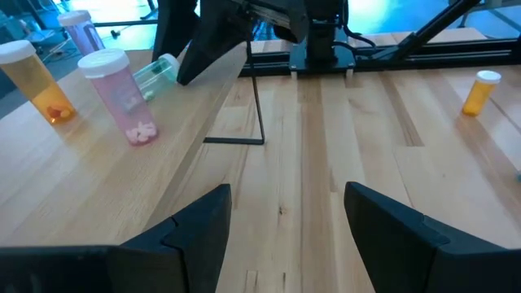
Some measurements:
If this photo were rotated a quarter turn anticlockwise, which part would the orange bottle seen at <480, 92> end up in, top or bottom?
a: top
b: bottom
a: top
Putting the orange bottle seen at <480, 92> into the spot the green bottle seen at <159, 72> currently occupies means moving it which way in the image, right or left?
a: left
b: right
a: left
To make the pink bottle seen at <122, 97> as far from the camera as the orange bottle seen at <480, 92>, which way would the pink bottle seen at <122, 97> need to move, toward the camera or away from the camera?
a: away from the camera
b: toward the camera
a: away from the camera
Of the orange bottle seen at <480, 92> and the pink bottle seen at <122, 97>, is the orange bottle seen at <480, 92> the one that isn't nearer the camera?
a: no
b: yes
b: yes
